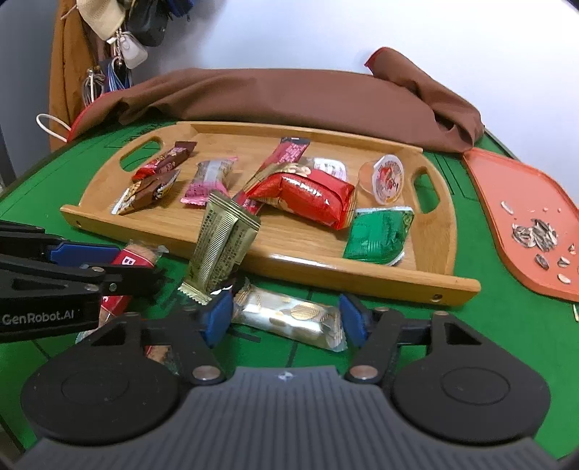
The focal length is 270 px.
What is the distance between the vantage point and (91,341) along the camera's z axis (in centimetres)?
6.1

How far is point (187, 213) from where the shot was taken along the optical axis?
232mm

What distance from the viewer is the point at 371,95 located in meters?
0.447

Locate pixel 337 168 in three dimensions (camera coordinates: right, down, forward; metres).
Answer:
(0.052, -0.062, 0.262)

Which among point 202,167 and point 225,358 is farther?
point 202,167

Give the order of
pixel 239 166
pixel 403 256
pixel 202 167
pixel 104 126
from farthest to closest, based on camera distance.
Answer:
pixel 104 126 > pixel 239 166 > pixel 202 167 > pixel 403 256

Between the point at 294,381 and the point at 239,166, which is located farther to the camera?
the point at 239,166

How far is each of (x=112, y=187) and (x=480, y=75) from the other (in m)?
1.069

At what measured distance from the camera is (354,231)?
0.191 meters

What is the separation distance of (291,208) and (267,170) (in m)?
0.050

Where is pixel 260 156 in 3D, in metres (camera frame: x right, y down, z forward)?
(-0.032, -0.091, 0.324)

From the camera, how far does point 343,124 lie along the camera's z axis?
1.350 feet

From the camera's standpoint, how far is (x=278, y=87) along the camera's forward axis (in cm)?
44.0

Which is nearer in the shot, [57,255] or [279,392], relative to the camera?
[279,392]

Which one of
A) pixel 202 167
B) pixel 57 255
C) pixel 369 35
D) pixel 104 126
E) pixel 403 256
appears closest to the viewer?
pixel 57 255

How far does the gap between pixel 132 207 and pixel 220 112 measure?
30.2 cm

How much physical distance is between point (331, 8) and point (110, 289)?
3.230 feet

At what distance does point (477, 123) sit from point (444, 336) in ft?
1.744

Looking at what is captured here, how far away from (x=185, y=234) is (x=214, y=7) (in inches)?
41.37

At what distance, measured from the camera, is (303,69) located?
0.476 meters

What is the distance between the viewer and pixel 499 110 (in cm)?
68.1

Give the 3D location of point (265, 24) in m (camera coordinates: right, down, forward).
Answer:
(-0.073, -0.740, 0.762)

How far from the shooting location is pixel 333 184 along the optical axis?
21.2 cm
